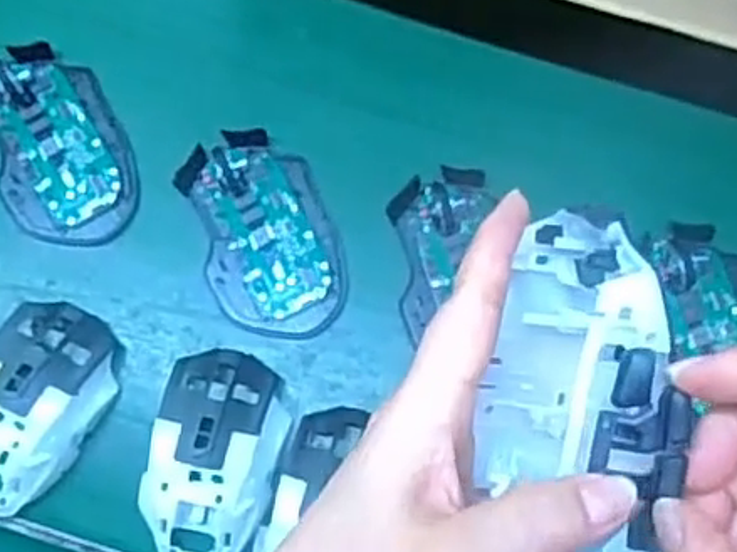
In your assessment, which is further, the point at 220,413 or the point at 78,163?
the point at 78,163

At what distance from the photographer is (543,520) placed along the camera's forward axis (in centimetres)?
23.2

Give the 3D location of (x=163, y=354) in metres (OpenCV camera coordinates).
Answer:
(-0.112, 0.044, 0.550)

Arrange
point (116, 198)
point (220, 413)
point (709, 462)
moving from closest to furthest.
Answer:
point (709, 462) < point (220, 413) < point (116, 198)

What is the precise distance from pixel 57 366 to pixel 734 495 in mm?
366

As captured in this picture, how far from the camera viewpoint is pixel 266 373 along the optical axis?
0.527 metres

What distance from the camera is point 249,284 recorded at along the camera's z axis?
54.7 centimetres

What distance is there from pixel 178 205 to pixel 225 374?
0.101 m

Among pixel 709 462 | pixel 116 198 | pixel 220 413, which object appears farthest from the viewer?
pixel 116 198

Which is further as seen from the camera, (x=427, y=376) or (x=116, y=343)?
(x=116, y=343)

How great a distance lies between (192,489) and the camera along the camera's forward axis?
1.647ft

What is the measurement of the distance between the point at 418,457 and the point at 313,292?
0.288 metres

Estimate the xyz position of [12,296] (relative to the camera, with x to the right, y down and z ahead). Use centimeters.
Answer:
(-19.8, 1.2, 56.3)

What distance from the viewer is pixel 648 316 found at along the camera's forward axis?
25.9cm

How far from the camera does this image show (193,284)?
554mm

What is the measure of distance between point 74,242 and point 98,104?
3.14 inches

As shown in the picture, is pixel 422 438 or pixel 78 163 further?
pixel 78 163

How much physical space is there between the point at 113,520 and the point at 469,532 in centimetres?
34.8

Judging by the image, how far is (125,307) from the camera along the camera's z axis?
55.5cm

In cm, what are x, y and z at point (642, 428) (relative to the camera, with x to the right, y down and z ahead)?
(7.2, 4.0, 25.8)

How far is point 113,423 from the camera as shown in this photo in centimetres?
54.5

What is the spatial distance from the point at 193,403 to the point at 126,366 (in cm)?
5.9

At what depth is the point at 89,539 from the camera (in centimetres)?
53.5
